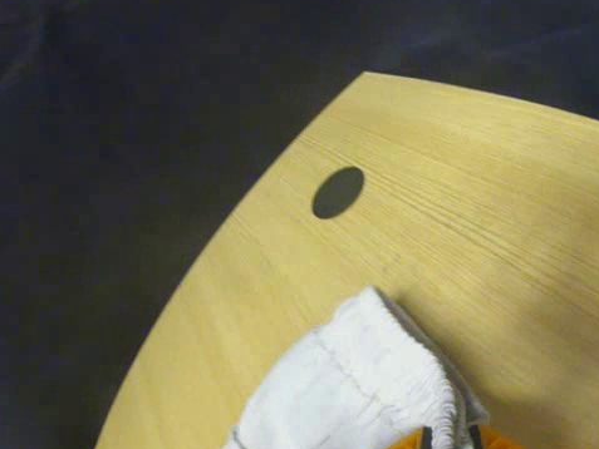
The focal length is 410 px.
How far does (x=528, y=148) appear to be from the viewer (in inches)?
8.48

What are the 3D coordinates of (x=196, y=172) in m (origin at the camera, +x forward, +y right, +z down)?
(0.405, -0.109, -0.061)

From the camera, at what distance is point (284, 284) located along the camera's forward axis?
29.4 cm

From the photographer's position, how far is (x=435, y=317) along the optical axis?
7.57 inches

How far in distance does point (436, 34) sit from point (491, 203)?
339 millimetres

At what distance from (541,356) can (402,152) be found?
0.20m

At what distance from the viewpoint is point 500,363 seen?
0.15 m

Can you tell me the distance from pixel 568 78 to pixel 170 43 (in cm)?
45.0

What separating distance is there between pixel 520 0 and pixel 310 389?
0.52 m

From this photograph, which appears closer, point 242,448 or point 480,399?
point 480,399

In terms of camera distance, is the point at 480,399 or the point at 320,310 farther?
the point at 320,310

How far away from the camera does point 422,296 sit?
0.20 metres

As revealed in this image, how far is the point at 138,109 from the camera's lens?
336 mm

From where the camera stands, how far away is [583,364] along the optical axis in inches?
5.00

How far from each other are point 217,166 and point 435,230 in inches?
10.22

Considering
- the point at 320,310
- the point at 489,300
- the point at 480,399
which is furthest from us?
the point at 320,310

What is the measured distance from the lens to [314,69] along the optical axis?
39.5 cm

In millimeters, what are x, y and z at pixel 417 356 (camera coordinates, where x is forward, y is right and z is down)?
(157, 48, 64)

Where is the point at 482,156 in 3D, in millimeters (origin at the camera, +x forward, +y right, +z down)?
(236, 115, -53)

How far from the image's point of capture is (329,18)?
36.2 centimetres

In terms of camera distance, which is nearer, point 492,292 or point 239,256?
point 492,292

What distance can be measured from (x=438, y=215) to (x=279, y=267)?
133 millimetres

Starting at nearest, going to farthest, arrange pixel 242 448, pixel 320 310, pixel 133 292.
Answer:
1. pixel 242 448
2. pixel 320 310
3. pixel 133 292
